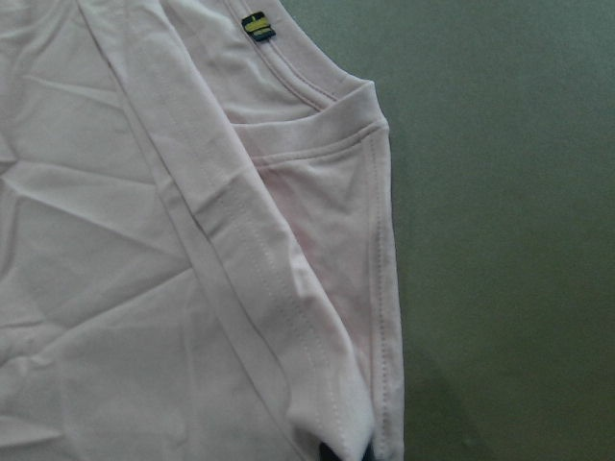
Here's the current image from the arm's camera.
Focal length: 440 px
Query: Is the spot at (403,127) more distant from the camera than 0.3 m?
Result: No.
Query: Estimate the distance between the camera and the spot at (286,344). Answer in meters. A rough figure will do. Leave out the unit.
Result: 0.17
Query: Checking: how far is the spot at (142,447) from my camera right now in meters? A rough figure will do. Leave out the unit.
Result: 0.16
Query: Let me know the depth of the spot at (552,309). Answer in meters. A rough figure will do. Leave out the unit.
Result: 0.17
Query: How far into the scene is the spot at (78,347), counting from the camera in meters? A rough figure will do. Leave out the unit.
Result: 0.18
